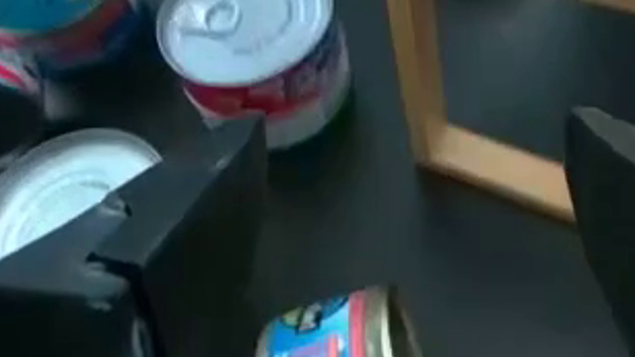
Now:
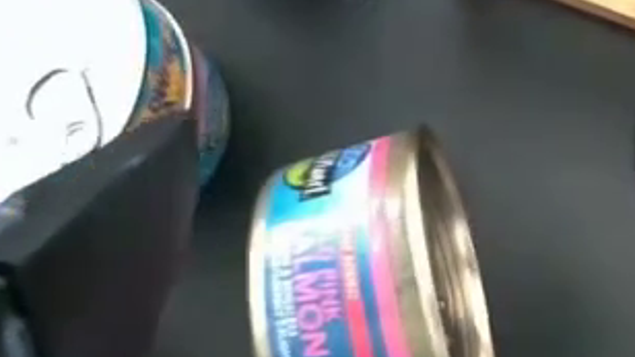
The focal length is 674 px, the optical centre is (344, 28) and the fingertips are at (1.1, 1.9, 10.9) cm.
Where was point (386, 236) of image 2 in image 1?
out of view
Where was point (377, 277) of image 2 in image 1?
out of view
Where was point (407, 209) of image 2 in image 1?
[380, 338]
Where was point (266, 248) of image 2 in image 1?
out of view
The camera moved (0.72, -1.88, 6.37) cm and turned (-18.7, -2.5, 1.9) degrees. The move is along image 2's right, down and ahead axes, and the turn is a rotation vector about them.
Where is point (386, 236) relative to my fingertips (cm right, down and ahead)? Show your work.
Same point in image 1: out of view, so can't triangulate
Depth ≈ 15.4 cm
Right of the camera = (x − centre x) × depth ÷ focal length = (386 − 344) × 15.4 ÷ 674 = 1.0 cm
Down from the camera = (y − centre y) × depth ÷ focal length = (236 − 28) × 15.4 ÷ 674 = 4.8 cm
From the fingertips = (right, down, depth) − fingertips = (1.0, 4.8, 15.4) − (1.1, 1.9, 10.9) = (-0.1, 2.9, 4.5) cm
Between the fingers? no
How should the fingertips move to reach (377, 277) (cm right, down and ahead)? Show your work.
Same point in image 1: out of view, so can't triangulate
Depth ≈ 15.1 cm
Right of the camera = (x − centre x) × depth ÷ focal length = (377 − 344) × 15.1 ÷ 674 = 0.7 cm
Down from the camera = (y − centre y) × depth ÷ focal length = (277 − 28) × 15.1 ÷ 674 = 5.6 cm
From the fingertips = (right, down, depth) − fingertips = (0.7, 5.6, 15.1) − (1.1, 1.9, 10.9) = (-0.4, 3.7, 4.2) cm
Between the fingers? no
